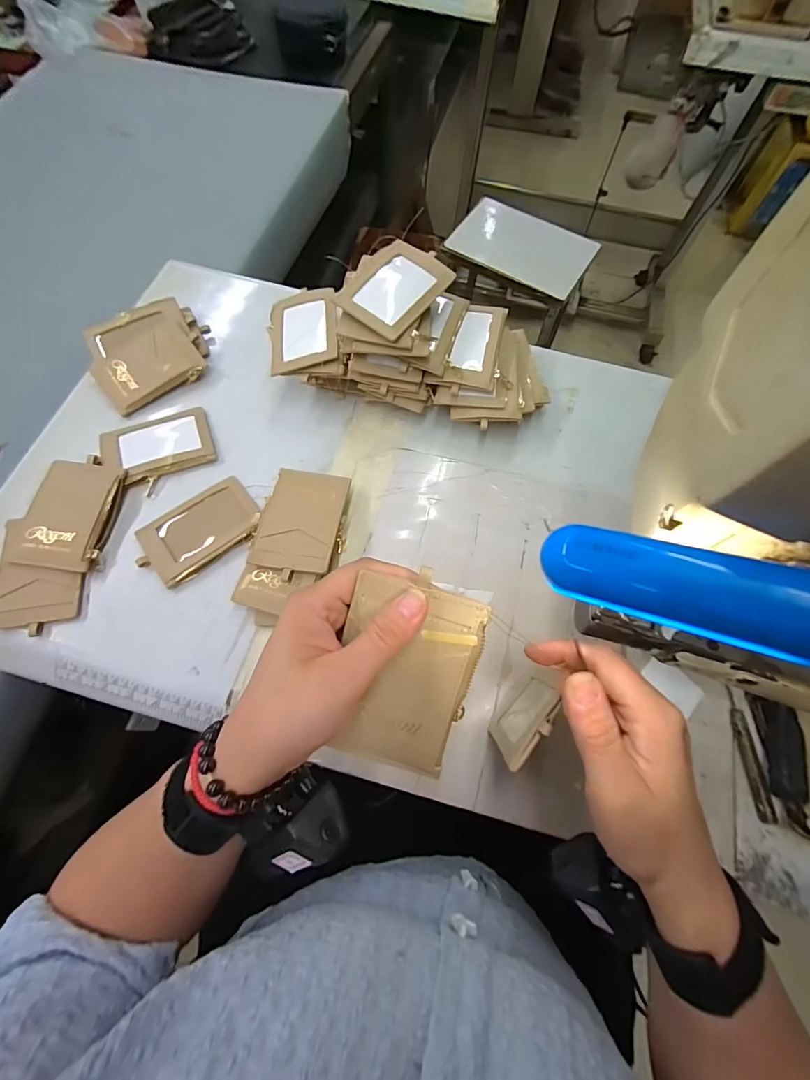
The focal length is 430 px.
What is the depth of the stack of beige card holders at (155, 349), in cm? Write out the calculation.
Edge pixels: (97, 385), (207, 327)
Real span ≈ 14.5 cm
Apparent span = √((207 − 97)² + (385 − 327)²) = 124 px
Depth = focal length × real span / apparent span = 430 × 14.5 / 124 = 50.3 cm
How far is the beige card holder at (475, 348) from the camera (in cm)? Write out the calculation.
Edge pixels: (485, 306), (466, 387)
Real span ≈ 8.9 cm
Apparent span = √((485 − 466)² + (387 − 306)²) = 83 px
Depth = focal length × real span / apparent span = 430 × 8.9 / 83 = 46.1 cm
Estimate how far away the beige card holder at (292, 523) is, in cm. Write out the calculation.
Edge pixels: (312, 472), (287, 569)
Real span ≈ 9.6 cm
Apparent span = √((312 − 287)² + (569 − 472)²) = 100 px
Depth = focal length × real span / apparent span = 430 × 9.6 / 100 = 41.3 cm
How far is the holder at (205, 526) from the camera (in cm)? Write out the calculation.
Edge pixels: (138, 566), (252, 498)
Real span ≈ 13.3 cm
Apparent span = √((252 − 138)² + (566 − 498)²) = 133 px
Depth = focal length × real span / apparent span = 430 × 13.3 / 133 = 43.0 cm
